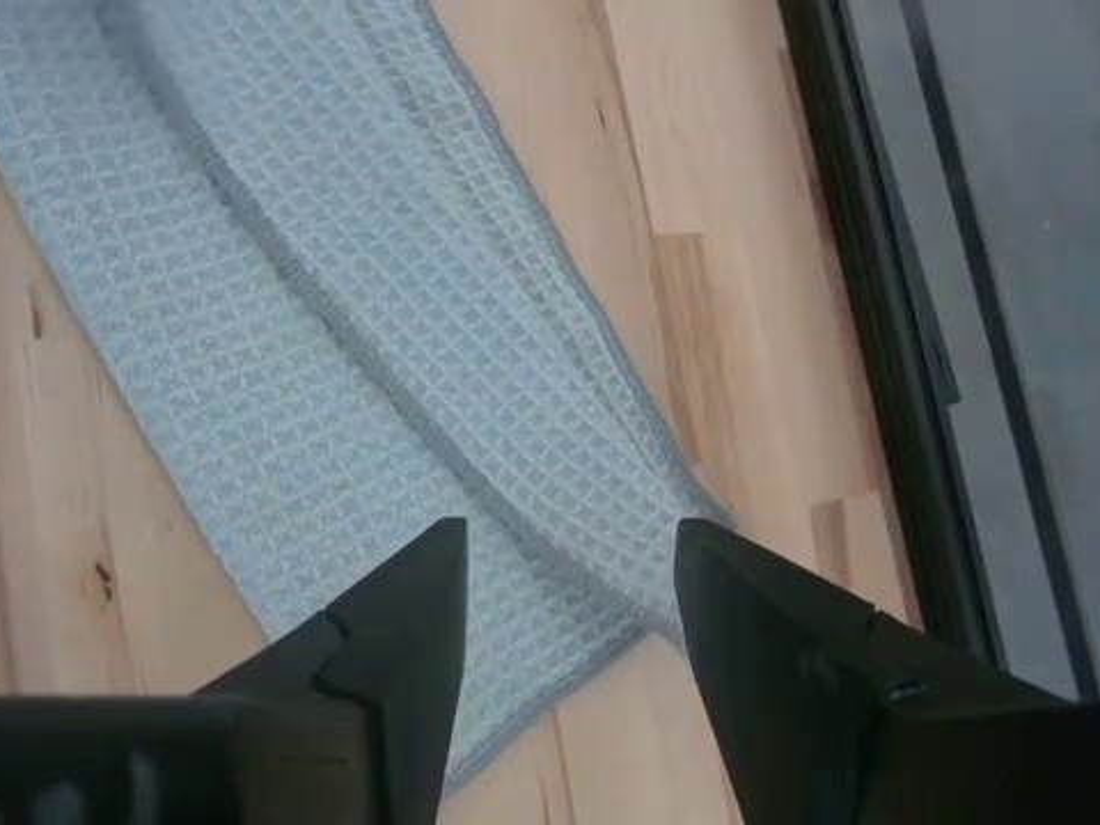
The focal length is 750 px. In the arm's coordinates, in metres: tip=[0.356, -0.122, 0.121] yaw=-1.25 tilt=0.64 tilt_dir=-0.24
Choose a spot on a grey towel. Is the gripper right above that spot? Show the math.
Grey towel: pixel (333, 305)
Spot straight below the gripper: (375, 544)
Error right in the image ≈ -0.016 m
Error up in the image ≈ 0.075 m
Image right, in the arm's axes = (cos(yaw), sin(yaw)) = (cos(-1.25), sin(-1.25)) = (0.315, -0.949)
Image up, in the arm's axes = (-sin(yaw), cos(yaw)) = (0.949, 0.315)
Move = error right * image right + error up * image up = -0.016 * (0.315, -0.949) + 0.075 * (0.949, 0.315) = (0.066, 0.039) m
Target = tip + move = (0.356, -0.122) + (0.066, 0.039) = (0.422, -0.083) m
Length of the move = sqrt(0.066^2 + 0.039^2) = 0.077 m
Lined up (within 0.02 m)? 0.077 >= 0.02, so no
